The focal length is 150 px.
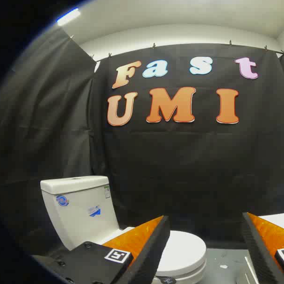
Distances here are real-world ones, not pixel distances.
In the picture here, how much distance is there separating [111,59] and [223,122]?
1597mm

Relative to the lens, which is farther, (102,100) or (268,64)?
(102,100)

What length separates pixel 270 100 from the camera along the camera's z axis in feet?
2.658

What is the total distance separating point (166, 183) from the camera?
1113mm

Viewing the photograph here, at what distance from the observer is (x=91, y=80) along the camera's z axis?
1.577m

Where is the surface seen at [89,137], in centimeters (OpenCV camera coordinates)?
(-53.7, -5.5, 147.5)

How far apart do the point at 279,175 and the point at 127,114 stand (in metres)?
1.356

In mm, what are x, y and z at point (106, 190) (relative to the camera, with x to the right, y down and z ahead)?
(-195, 260, 718)

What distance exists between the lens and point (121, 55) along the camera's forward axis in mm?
1577

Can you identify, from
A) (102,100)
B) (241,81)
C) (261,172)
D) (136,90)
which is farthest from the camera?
(102,100)

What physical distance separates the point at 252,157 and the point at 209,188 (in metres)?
0.404

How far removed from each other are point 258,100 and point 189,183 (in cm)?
90.4

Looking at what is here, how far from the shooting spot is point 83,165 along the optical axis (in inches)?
53.85

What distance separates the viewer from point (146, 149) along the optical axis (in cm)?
121.5

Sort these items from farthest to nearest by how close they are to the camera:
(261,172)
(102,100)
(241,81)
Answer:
(102,100)
(241,81)
(261,172)

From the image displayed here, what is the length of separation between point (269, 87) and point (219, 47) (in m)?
0.686

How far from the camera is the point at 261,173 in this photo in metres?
0.790

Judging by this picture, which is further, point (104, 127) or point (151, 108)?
point (104, 127)

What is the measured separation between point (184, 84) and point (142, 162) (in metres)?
0.800

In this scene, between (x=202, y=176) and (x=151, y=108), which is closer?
(x=202, y=176)

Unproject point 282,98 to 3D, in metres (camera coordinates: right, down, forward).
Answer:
(0.999, -0.440, 0.756)

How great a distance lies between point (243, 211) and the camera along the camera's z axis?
0.819 meters

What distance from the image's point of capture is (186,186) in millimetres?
1041
